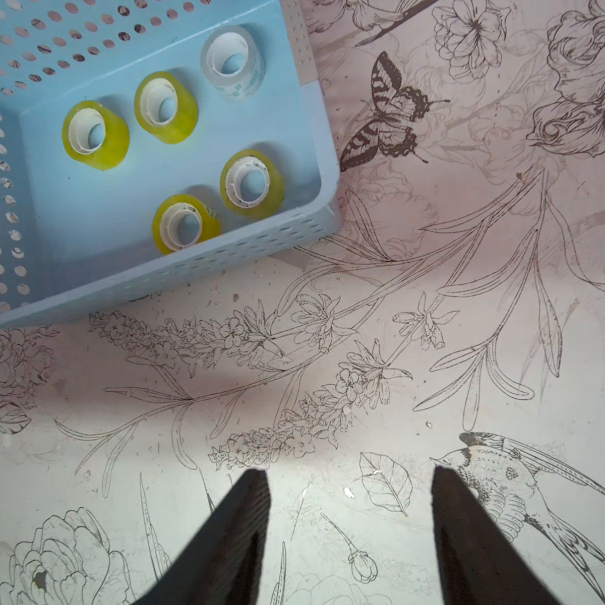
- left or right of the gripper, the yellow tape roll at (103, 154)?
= left
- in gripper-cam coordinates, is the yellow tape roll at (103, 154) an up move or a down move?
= up
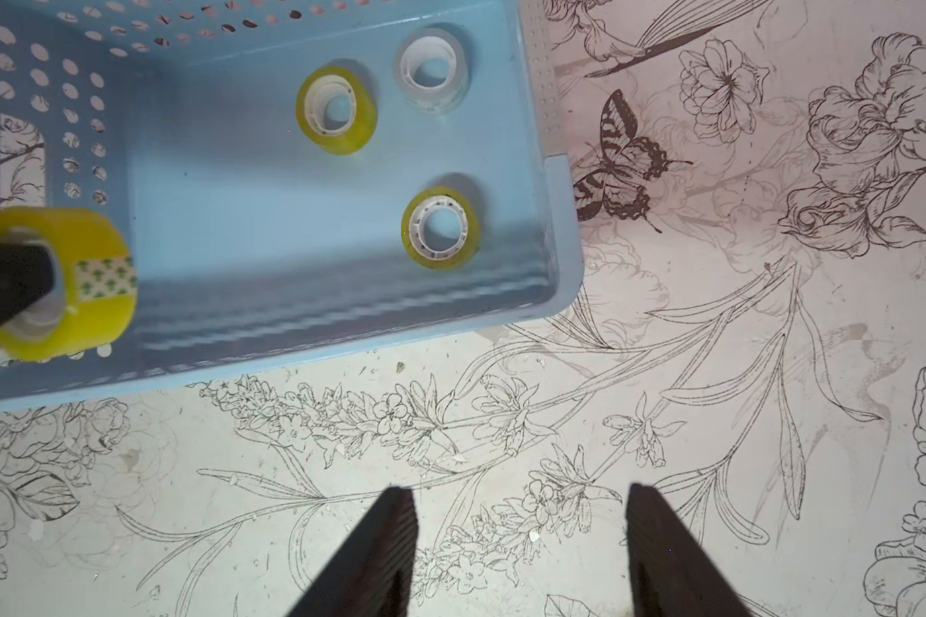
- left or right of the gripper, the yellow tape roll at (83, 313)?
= left
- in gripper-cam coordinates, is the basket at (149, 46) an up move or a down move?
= up
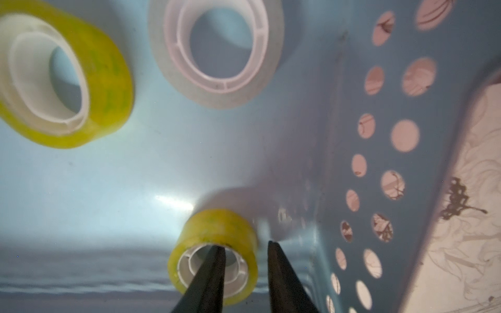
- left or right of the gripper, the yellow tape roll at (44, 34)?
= left
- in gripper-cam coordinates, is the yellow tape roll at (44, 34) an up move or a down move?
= up
